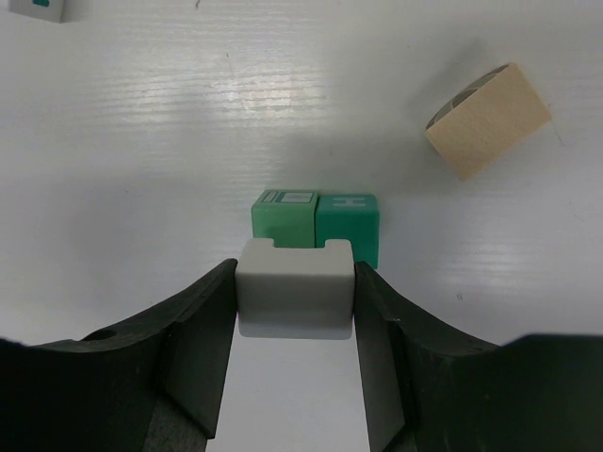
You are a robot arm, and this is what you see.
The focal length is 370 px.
- point (134, 261) camera range: 22.0 cm.
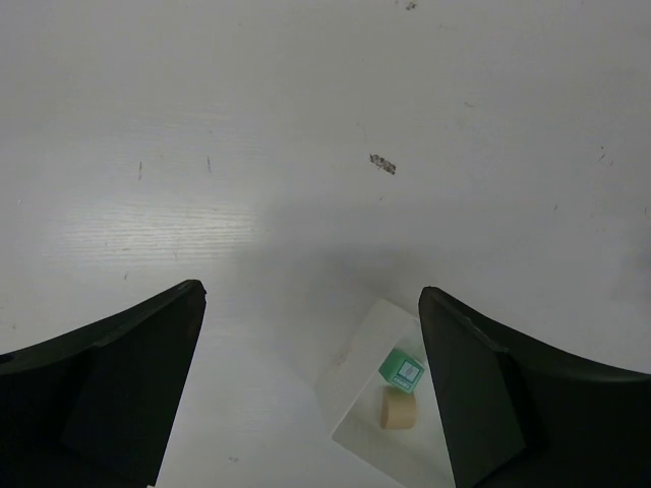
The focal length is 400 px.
- point (304, 63) camera range: 39.6 cm.
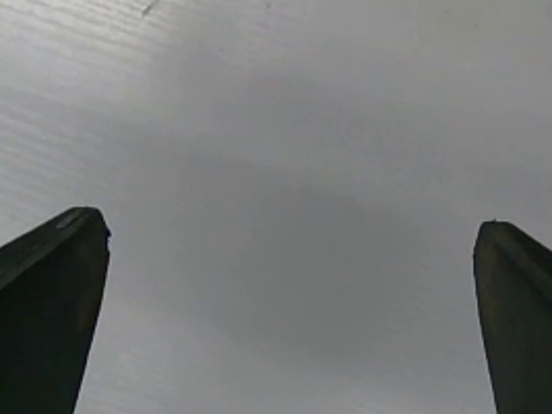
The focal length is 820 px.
- point (340, 319) camera range: 37.3 cm.
